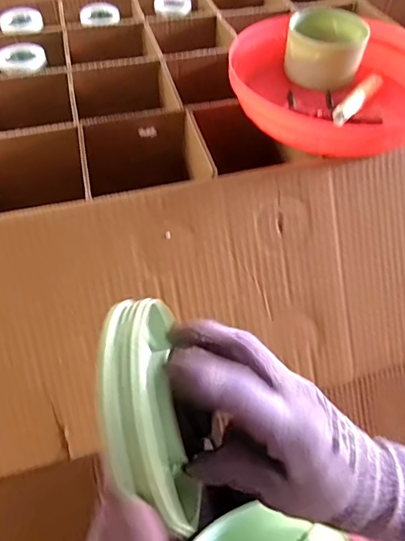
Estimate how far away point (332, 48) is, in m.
0.490
